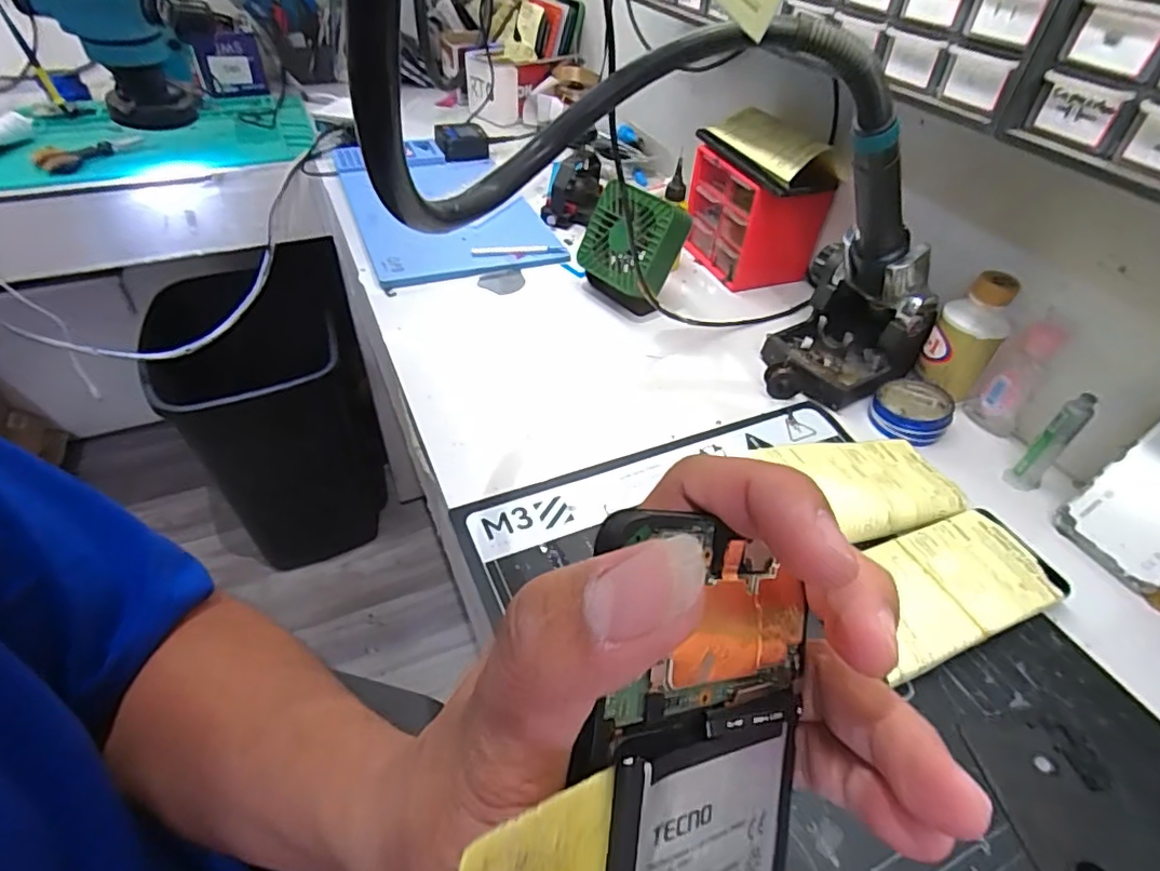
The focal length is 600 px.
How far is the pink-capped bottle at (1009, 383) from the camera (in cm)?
51.6
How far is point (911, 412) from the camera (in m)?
0.51
